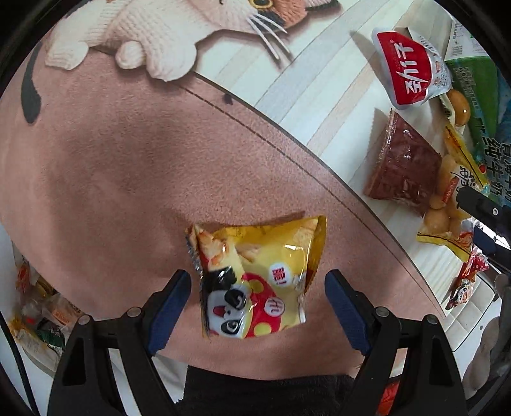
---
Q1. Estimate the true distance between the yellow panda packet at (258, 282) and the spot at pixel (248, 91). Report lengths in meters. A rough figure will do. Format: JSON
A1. {"estimate_m": 0.10}

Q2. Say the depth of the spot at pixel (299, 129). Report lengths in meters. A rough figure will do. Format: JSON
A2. {"estimate_m": 0.10}

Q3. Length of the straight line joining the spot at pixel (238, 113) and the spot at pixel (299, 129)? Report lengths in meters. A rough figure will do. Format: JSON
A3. {"estimate_m": 0.03}

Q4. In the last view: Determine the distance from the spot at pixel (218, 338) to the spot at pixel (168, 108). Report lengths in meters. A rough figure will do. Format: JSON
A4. {"estimate_m": 0.19}

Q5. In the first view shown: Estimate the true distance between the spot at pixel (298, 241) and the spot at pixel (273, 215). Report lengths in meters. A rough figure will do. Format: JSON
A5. {"estimate_m": 0.02}

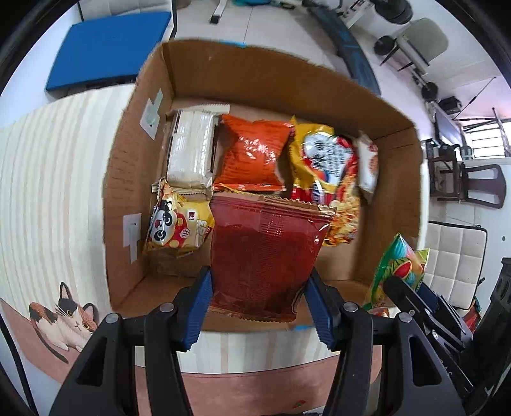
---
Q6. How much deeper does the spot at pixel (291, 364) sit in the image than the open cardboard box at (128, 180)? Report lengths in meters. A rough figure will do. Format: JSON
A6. {"estimate_m": 0.15}

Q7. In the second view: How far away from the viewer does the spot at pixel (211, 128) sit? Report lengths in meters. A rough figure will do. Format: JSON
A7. {"estimate_m": 0.20}

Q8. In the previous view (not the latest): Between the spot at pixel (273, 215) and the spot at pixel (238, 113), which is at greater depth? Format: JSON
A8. {"estimate": "spot at pixel (273, 215)"}

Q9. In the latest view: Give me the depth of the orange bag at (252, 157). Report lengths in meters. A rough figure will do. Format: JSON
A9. {"estimate_m": 0.20}

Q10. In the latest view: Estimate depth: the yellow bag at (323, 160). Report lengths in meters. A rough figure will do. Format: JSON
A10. {"estimate_m": 0.22}

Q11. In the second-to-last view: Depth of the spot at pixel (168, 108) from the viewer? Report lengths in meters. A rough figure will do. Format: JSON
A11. {"estimate_m": 0.09}

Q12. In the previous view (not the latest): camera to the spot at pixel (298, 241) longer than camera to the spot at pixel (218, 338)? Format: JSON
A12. {"estimate": false}

